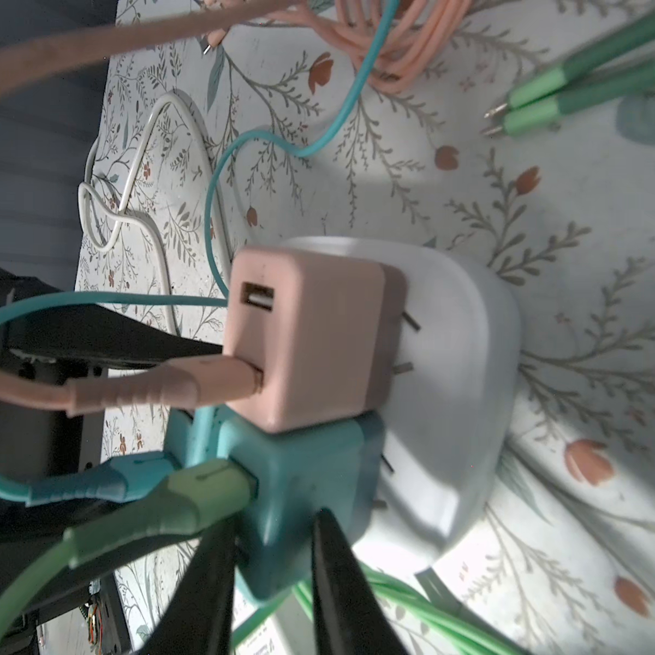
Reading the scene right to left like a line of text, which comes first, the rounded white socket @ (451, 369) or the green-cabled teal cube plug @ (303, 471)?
the rounded white socket
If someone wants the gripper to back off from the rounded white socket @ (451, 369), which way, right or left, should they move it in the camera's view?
left
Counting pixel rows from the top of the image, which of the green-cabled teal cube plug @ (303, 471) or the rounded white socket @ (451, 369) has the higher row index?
the green-cabled teal cube plug
